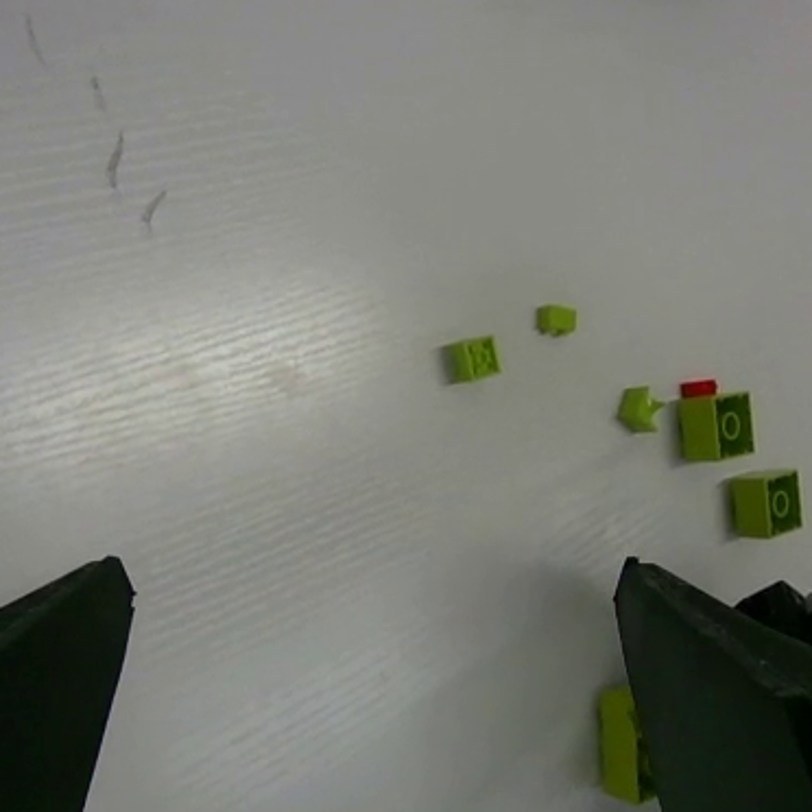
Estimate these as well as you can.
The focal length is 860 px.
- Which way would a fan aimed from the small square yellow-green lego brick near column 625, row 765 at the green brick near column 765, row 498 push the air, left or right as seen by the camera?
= right
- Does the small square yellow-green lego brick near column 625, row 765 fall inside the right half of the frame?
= yes
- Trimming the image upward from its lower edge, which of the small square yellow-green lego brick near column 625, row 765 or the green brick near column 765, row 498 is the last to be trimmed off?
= the green brick
